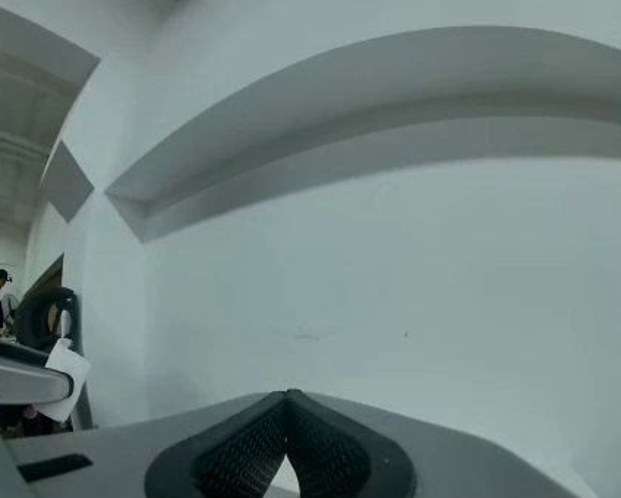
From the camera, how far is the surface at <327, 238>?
408 mm.

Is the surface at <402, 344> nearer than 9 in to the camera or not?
No.

